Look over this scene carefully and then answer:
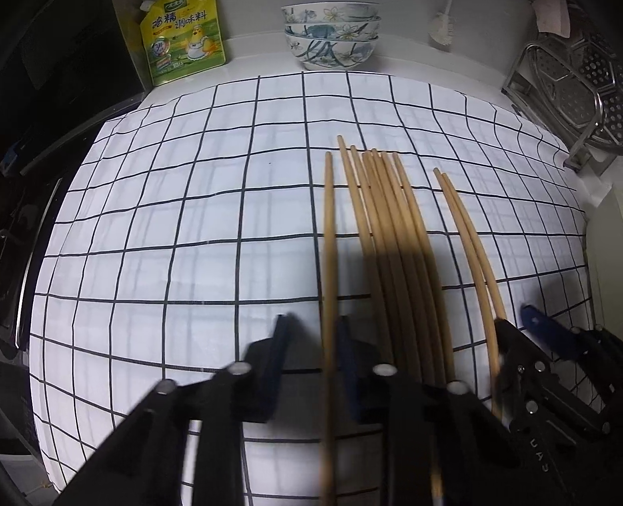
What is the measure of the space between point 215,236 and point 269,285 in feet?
0.161

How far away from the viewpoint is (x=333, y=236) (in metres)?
0.147

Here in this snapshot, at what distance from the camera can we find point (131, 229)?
150mm

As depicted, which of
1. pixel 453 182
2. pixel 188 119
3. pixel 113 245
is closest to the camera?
pixel 113 245

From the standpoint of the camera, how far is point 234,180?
16.7cm

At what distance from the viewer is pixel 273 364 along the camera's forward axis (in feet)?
0.269

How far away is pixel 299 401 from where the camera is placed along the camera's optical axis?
0.353ft

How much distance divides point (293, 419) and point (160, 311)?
0.324 feet

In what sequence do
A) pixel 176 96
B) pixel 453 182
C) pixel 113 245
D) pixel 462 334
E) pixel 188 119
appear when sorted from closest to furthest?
pixel 462 334 → pixel 113 245 → pixel 453 182 → pixel 188 119 → pixel 176 96

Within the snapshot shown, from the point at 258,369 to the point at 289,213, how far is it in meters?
0.101

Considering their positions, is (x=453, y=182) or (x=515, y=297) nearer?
(x=515, y=297)

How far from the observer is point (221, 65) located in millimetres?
278

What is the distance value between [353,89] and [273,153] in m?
0.119

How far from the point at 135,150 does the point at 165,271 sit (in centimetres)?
15.4

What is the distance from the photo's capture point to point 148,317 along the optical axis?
0.124 metres

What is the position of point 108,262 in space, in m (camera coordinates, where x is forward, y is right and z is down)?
(0.138, -0.153, 0.005)

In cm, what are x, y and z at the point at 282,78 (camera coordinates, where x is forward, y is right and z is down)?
(20.8, -3.0, -18.4)

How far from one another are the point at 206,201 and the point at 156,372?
118 millimetres

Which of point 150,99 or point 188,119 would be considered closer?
point 188,119

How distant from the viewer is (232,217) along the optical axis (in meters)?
0.153

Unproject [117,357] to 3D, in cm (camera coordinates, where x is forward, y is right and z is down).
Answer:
(11.0, -12.5, 6.6)

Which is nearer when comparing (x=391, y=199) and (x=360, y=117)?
(x=391, y=199)

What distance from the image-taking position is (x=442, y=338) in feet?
0.399
